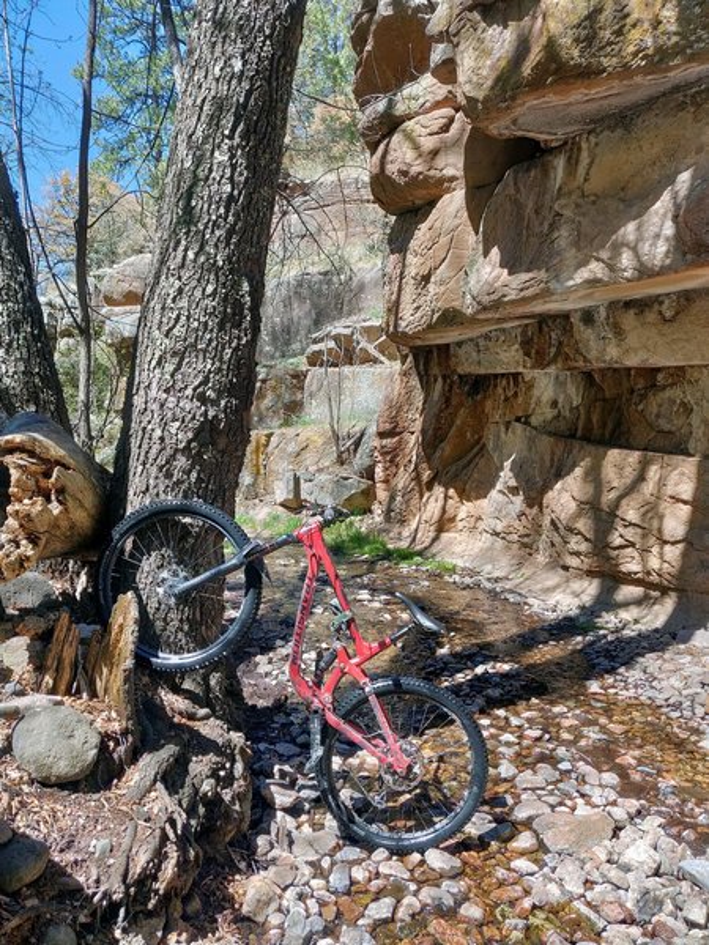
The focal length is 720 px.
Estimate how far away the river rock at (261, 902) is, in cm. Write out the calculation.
Edges: (268, 879), (252, 921)
True span: about 16.5 cm
Apparent span = sqrt((268 - 252)^2 + (921 - 879)^2) = 45 px
Depth = focal length * true span / apparent span = 720 * 16.5 / 45 = 264.0 cm
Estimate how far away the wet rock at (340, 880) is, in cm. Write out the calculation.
Edges: (339, 863), (339, 893)
True span: about 11.9 cm
Apparent span = 893 - 863 = 30 px
Depth = focal length * true span / apparent span = 720 * 11.9 / 30 = 285.6 cm
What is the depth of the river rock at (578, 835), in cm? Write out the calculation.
Edges: (533, 828), (614, 827)
True span: about 34.3 cm
Apparent span = sqrt((614 - 533)^2 + (828 - 827)^2) = 81 px
Depth = focal length * true span / apparent span = 720 * 34.3 / 81 = 304.9 cm
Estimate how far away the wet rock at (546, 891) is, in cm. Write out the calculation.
Edges: (530, 895), (567, 895)
True span: about 14.1 cm
Apparent span = 567 - 530 = 37 px
Depth = focal length * true span / apparent span = 720 * 14.1 / 37 = 274.4 cm
